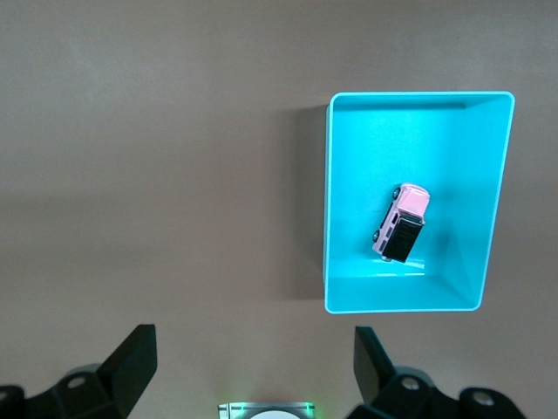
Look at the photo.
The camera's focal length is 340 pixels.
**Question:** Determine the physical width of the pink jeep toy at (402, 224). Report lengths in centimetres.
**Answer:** About 5.7 centimetres, judging by the image.

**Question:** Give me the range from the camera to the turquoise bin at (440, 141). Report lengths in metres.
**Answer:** I'd estimate 0.521 metres.

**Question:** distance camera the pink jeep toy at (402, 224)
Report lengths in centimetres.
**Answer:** I'd estimate 49.5 centimetres.

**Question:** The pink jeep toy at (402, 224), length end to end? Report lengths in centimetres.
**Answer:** Estimated 12.2 centimetres.

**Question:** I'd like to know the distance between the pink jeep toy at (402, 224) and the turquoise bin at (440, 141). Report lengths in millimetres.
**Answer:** It comes to 148 millimetres.

